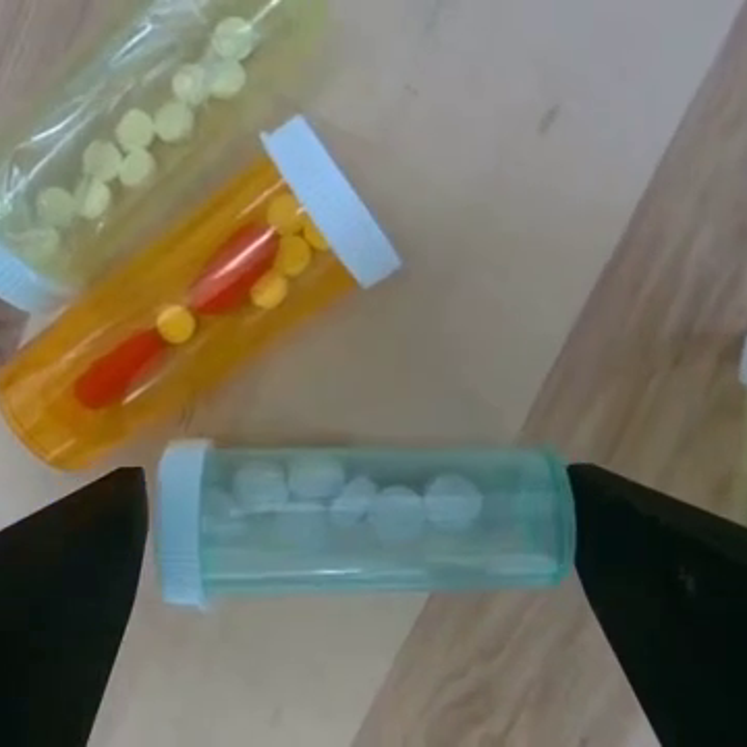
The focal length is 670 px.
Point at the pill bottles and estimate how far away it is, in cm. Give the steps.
Position in the image: (355, 526)
Edge pixels: (158, 523), (575, 523)
Apparent size = 575 - 158 = 417 px
Physical size ≈ 6.4 cm
Distance = focal length · physical size / apparent size = 670 · 6.4 / 417 = 10.3 cm
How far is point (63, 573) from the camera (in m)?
0.077
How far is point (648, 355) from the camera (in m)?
0.114
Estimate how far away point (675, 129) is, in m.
0.108
